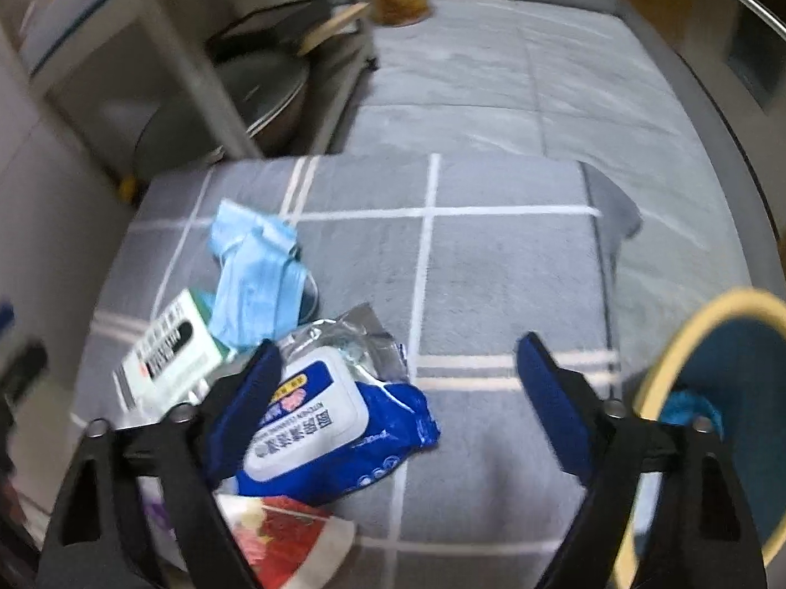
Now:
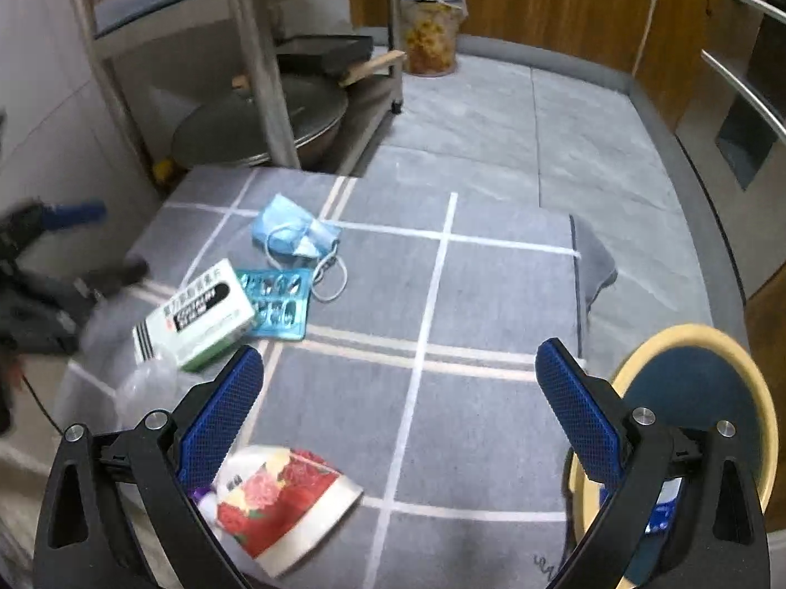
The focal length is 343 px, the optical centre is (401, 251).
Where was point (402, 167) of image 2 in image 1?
[387, 126]
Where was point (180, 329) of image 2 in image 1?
[154, 377]
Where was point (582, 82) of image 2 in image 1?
[570, 9]
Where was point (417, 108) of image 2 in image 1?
[396, 60]
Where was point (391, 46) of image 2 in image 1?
[353, 2]
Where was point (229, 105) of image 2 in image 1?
[182, 102]
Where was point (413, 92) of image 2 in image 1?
[389, 44]
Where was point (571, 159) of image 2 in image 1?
[570, 90]
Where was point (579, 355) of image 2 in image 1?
[609, 346]
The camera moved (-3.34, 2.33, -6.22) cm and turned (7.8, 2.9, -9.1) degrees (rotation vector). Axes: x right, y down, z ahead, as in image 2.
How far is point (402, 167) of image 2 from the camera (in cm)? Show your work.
In image 1: (387, 126)
Lens distortion: small
Without the rotation = (387, 126) rotated by (-7.8, -2.9, 9.1) degrees = (386, 174)
Parallax in x = 386 - 402 = -16 px
Pixels from centre = 386 - 401 = -15 px
Depth = (focal length · move right - pixels from centre · move ahead) / parallax = (343 · (-3.34) - (-15) · (-6.22)) / (-16) = (-1145.62 - 93.3) / (-16) = -1238.92 / (-16) = 77.4 cm
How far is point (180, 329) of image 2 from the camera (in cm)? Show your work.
In image 1: (154, 377)
Lens distortion: too large to triangulate
Estimated depth ≈ 24.6 cm
